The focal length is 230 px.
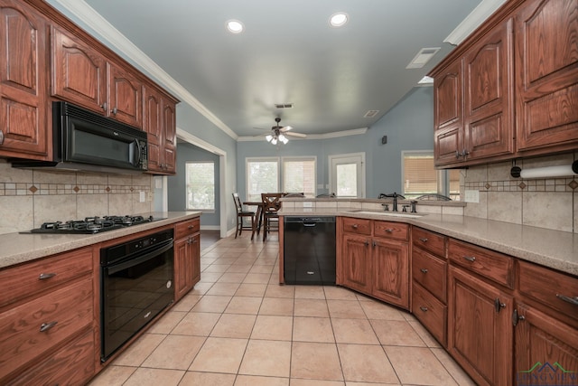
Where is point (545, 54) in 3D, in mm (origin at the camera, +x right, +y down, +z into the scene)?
(1307, -703, 1166)

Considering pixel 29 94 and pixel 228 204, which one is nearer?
pixel 29 94

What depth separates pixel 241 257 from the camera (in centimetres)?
382

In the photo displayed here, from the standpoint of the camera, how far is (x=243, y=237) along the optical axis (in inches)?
213

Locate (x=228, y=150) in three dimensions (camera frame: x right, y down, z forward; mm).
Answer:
(-1492, -1039, 5609)

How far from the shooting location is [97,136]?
1.59 meters

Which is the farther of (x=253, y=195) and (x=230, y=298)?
(x=253, y=195)

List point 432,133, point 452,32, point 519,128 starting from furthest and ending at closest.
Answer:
point 432,133, point 452,32, point 519,128

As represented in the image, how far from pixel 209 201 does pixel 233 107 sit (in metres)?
3.29

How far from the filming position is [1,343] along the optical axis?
896mm

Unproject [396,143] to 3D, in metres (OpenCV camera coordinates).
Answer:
(2.52, -1.16, 5.35)

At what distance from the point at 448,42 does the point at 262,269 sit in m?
3.42

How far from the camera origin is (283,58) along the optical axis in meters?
2.62

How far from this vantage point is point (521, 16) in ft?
4.21

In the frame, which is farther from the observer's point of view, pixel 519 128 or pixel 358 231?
pixel 358 231

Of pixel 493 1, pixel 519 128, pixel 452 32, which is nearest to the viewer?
pixel 519 128

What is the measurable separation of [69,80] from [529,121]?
2709 mm

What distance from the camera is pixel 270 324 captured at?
6.28 feet

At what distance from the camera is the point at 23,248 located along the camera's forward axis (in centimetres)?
103

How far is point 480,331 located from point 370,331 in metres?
0.78

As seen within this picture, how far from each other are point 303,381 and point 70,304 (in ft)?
4.35

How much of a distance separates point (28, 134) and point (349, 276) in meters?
2.71

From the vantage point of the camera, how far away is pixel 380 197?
2922 millimetres
